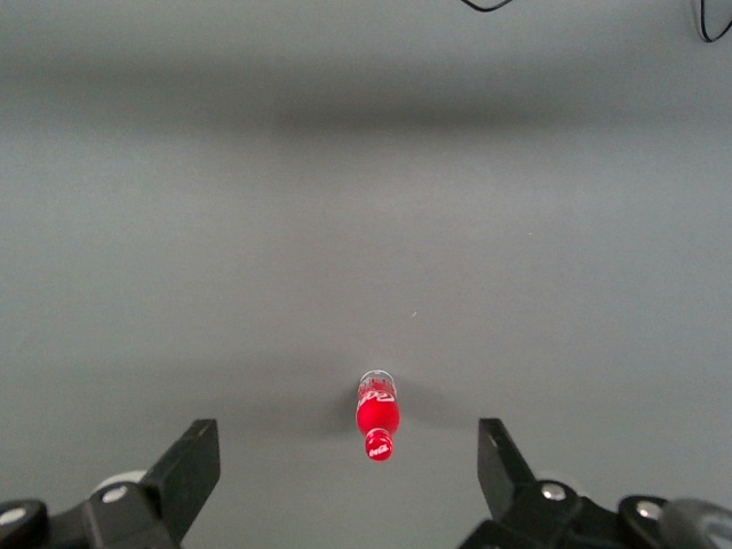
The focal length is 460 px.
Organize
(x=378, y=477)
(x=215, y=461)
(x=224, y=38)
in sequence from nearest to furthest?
(x=215, y=461)
(x=224, y=38)
(x=378, y=477)

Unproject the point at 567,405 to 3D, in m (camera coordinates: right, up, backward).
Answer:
(0.275, -0.190, -0.644)

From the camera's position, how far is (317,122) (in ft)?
1.989

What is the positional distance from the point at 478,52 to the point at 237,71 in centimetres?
31.7

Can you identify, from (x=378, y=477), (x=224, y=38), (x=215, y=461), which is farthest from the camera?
(x=378, y=477)

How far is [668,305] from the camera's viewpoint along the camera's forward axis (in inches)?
24.76

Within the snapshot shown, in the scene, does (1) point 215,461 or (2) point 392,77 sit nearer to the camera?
(1) point 215,461

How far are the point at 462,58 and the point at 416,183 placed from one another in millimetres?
171

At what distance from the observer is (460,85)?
0.602 meters

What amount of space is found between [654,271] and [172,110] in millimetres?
684

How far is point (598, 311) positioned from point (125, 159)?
2.212ft

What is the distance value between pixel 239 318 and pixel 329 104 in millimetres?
316

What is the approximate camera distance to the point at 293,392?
640mm

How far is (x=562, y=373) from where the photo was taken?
25.14 inches

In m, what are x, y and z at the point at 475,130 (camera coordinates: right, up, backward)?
(0.137, 0.188, -0.607)

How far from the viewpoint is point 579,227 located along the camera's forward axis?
0.616 m

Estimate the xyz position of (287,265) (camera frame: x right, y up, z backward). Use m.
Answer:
(-0.117, 0.007, -0.625)

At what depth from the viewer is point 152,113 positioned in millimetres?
603

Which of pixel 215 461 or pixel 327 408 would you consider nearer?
pixel 215 461

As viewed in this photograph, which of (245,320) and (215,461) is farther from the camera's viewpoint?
(245,320)

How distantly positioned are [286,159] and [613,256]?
463mm

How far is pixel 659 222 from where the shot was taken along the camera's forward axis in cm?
61.7

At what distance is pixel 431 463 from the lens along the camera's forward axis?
25.71 inches
